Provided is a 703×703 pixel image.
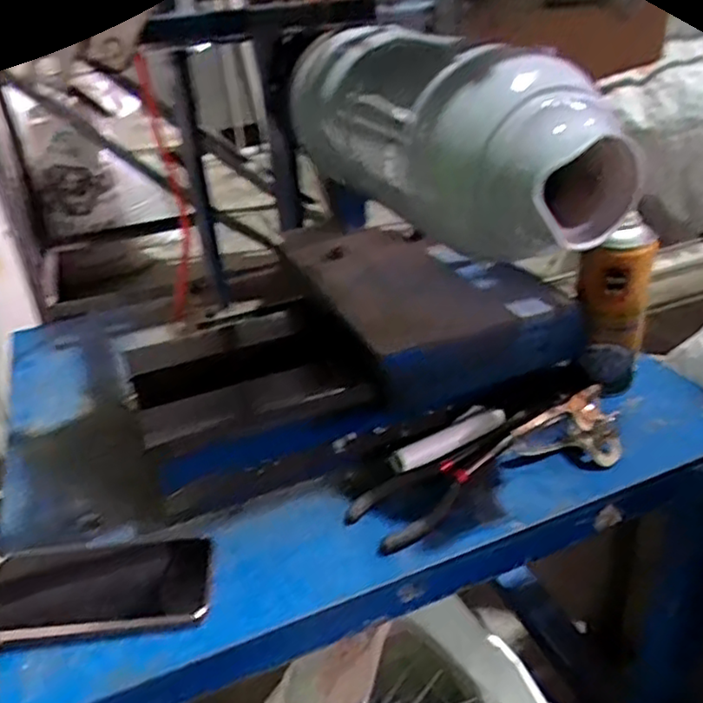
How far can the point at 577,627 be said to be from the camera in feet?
3.205

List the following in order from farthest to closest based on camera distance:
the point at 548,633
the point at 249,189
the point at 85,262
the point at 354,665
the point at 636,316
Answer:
the point at 85,262 → the point at 249,189 → the point at 548,633 → the point at 636,316 → the point at 354,665

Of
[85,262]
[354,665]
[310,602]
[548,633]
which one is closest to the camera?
[310,602]

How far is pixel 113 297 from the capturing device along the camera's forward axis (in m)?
1.931

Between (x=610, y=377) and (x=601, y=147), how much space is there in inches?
11.55

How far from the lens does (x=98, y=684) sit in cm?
43.9

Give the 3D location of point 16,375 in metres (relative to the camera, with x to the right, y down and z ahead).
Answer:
(-0.384, 0.027, 0.770)

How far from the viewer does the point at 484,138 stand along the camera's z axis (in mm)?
410

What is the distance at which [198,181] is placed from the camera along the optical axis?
191.7cm

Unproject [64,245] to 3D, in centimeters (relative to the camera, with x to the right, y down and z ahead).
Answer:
(-99.8, -37.0, 233.4)

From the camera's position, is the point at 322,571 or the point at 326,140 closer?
the point at 322,571

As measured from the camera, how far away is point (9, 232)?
5.501 feet

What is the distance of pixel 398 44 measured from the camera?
0.542m

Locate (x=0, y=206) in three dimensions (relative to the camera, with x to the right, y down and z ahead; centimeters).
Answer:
(-85.9, -35.6, 164.1)

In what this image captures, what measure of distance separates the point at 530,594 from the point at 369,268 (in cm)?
60.5

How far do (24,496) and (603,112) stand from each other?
1.822 feet

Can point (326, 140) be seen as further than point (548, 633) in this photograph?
No

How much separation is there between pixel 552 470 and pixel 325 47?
43.8 centimetres

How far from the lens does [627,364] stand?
2.102 feet

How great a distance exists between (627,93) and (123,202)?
1952 mm

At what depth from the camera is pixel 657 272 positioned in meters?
0.773

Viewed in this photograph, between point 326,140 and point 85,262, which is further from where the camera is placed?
point 85,262

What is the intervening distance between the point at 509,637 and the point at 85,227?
1902 mm
